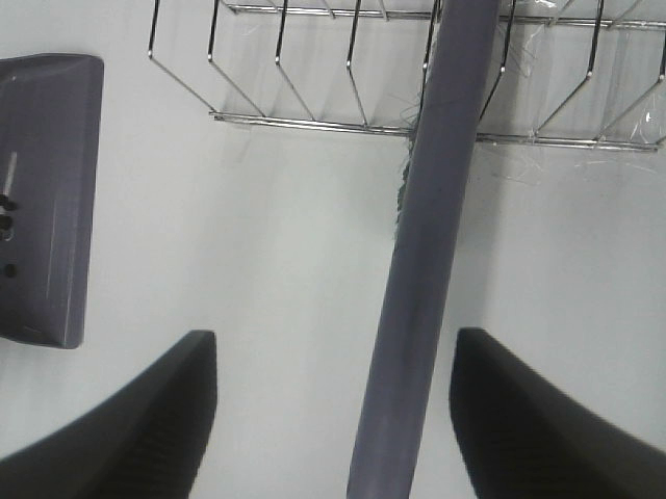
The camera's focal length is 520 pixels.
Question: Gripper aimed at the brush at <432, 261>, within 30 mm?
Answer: No.

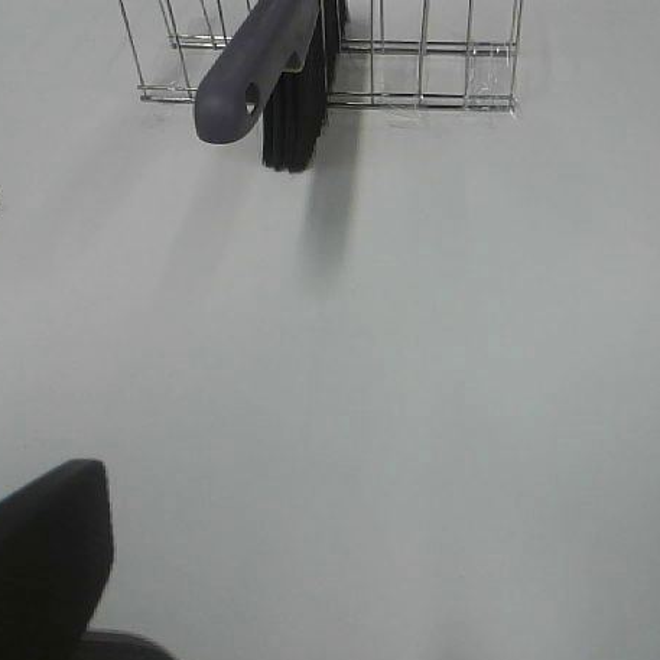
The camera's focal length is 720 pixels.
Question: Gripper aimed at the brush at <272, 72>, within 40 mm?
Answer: No.

